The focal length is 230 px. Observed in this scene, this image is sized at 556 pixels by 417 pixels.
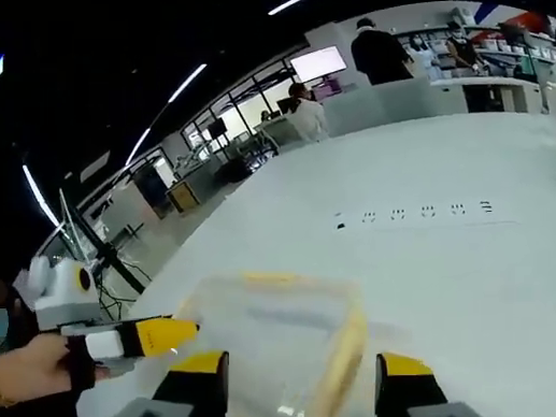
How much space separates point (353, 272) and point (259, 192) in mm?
473

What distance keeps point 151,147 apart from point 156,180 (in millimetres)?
1013

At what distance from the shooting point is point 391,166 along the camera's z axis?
0.425 metres

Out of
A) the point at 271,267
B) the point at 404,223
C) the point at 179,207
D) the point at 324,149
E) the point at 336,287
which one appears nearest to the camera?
the point at 336,287

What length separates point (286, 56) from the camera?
4710 mm

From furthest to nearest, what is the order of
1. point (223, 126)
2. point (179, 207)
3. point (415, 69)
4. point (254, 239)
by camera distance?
1. point (179, 207)
2. point (223, 126)
3. point (415, 69)
4. point (254, 239)

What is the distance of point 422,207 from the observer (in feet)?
0.882

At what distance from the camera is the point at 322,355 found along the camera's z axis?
0.548 ft

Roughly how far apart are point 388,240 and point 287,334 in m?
0.163

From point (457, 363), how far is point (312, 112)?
2.189 meters

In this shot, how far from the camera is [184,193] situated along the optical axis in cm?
460.4

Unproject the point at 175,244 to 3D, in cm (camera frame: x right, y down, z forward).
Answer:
(-162.1, 51.3, 329.7)

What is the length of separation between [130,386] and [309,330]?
32.0 cm

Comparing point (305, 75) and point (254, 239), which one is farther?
point (305, 75)

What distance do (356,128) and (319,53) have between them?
2.187 meters

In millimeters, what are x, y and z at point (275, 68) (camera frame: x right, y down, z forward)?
(-140, -3598, 4977)

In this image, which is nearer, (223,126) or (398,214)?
(398,214)

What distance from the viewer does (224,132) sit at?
446.5 centimetres

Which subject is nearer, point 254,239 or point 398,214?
point 398,214

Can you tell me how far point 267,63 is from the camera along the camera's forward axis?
4.934 m

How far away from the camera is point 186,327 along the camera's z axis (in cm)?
14.5

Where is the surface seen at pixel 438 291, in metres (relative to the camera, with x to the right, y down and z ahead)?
(0.146, 0.071, 0.158)

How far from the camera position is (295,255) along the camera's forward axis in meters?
0.320
